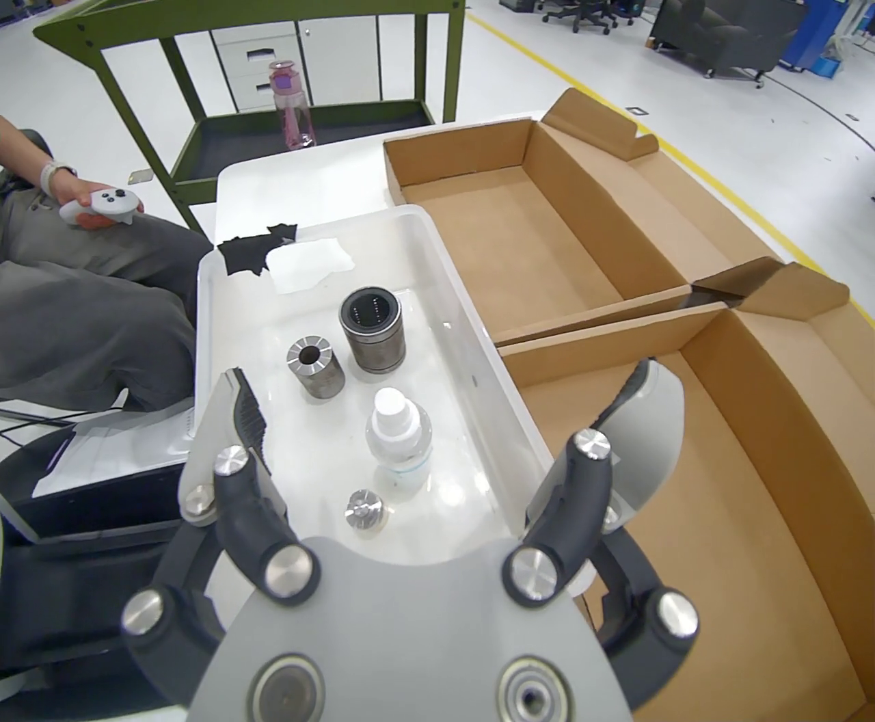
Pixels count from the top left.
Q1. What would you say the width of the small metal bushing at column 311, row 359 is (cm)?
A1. Approximately 3.5 centimetres

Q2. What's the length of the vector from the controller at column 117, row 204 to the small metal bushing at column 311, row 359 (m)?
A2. Approximately 0.524 metres

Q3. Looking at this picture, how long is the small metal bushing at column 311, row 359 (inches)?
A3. Approximately 2.4 inches

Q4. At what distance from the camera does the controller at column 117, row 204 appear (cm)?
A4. Approximately 50.3 centimetres

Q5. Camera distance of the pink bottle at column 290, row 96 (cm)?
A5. Approximately 71.6 centimetres

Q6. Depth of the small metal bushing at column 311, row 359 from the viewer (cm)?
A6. Approximately 28.4 centimetres

